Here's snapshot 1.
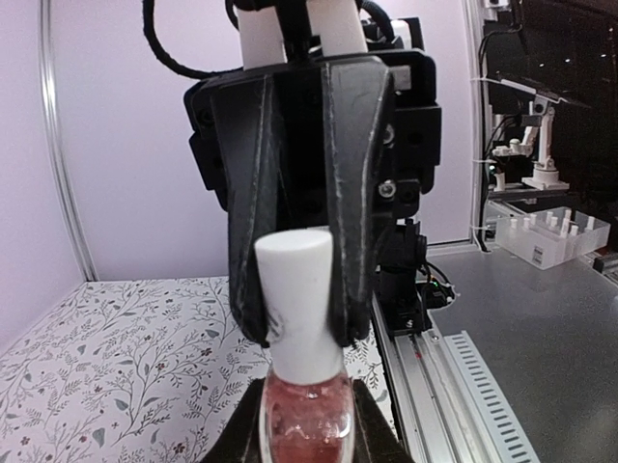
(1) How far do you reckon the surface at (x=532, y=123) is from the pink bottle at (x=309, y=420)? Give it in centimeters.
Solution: 87.0 centimeters
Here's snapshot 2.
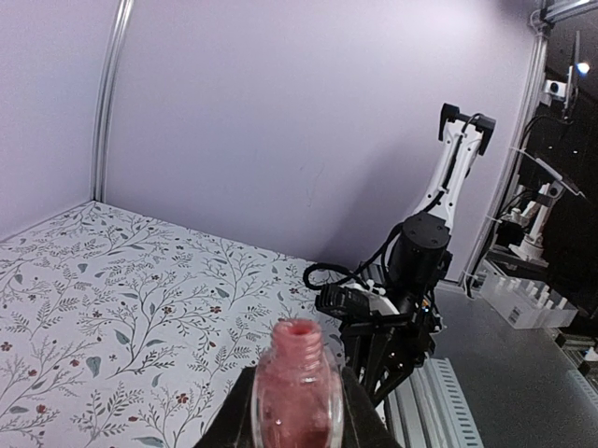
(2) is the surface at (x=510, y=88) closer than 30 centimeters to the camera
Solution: no
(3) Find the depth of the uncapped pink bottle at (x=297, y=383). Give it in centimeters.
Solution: 7.0 centimeters
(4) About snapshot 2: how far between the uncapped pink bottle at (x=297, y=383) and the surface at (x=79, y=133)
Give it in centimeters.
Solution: 81.2 centimeters
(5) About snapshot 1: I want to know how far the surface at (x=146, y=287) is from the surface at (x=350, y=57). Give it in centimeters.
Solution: 71.9 centimeters
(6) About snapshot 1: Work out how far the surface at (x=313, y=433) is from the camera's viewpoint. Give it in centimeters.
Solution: 6.2 centimeters
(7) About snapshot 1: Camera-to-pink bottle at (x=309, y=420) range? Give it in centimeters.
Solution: 6.3 centimeters
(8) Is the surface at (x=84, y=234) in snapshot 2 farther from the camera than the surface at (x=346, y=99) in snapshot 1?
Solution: yes
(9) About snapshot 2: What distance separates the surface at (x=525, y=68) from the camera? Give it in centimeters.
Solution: 58.1 centimeters
